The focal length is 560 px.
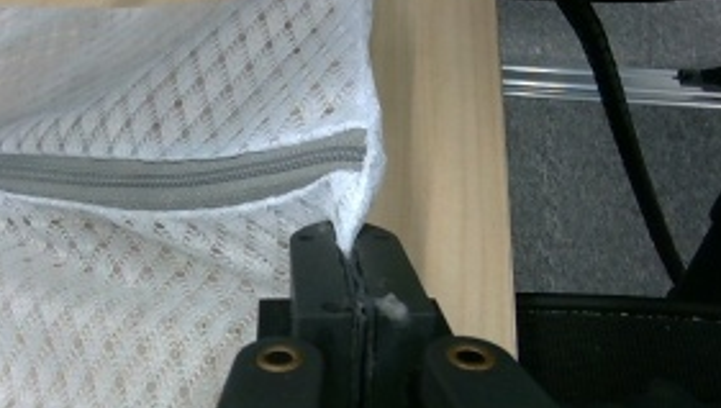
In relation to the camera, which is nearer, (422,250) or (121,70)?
(422,250)

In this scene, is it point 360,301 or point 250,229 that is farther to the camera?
point 250,229

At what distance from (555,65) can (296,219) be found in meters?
1.147

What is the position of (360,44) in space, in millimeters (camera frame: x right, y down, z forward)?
(0, -43, 155)

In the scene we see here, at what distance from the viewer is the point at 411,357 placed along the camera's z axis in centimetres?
7.6

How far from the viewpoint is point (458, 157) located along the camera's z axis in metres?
0.153

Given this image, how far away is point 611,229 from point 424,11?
2.819 feet

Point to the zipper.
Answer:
(137,175)

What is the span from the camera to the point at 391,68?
0.572ft

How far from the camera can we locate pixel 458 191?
14.6 centimetres

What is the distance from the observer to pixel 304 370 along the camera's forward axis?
0.216 ft

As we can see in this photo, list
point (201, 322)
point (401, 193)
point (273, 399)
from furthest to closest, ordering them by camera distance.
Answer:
point (401, 193) → point (201, 322) → point (273, 399)

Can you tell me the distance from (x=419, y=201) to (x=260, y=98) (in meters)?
0.049

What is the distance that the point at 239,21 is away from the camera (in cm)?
16.4

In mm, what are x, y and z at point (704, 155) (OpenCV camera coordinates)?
(616, -86, 1085)

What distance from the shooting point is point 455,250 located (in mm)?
136

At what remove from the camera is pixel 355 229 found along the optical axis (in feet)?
0.332
